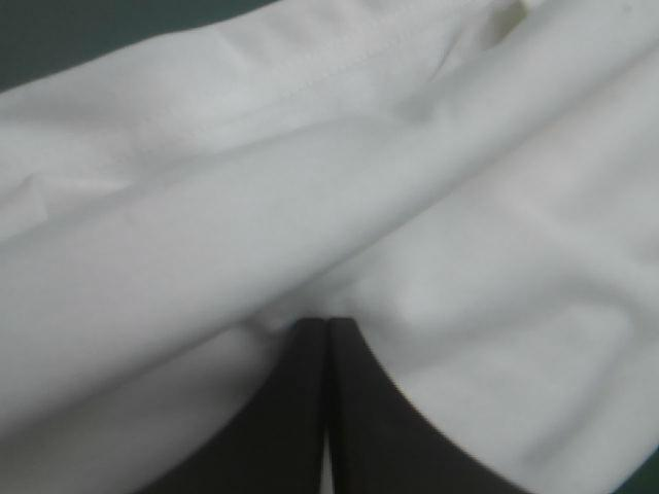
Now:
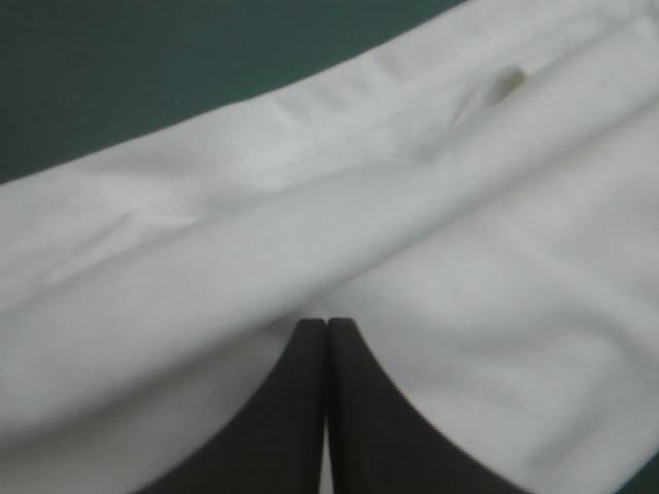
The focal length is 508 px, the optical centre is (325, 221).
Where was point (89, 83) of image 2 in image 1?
out of view
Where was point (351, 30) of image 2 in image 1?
out of view
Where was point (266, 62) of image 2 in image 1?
out of view
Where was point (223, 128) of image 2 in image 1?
[156, 66]
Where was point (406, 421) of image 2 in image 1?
on the gripper
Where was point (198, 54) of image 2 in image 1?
out of view
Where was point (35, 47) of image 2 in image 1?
out of view
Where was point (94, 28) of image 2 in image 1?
out of view
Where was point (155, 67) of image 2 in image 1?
out of view
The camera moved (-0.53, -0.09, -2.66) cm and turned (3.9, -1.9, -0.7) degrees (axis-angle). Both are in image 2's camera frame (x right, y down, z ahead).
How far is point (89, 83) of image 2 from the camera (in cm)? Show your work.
Match in image 1: out of view, so can't triangulate
Depth ≈ 14.5 cm
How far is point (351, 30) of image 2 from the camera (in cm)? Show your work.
Match in image 1: out of view, so can't triangulate
Depth ≈ 17.4 cm
